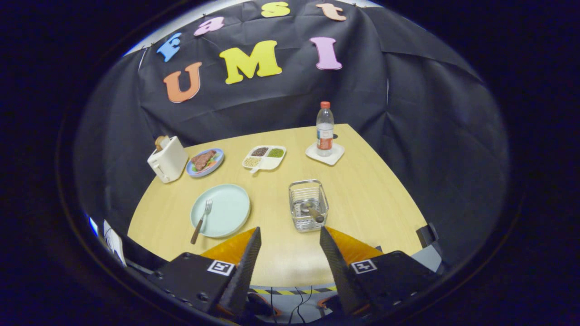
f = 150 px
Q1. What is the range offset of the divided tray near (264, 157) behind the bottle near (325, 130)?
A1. 4 inches

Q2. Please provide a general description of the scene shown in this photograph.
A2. A light wooden table is set with tableware, a toaster, a bottle and a wire basket, with two gripper fingers visible in the foreground. Behind the table hangs a dark cloth decorated with large colourful letters. The view is captured through a wide-angle lens with a rounded, dark border.

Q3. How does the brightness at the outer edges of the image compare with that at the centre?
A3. The edges are much darker.

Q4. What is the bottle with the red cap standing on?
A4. A white coaster.

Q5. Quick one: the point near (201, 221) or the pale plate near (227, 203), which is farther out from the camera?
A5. the pale plate

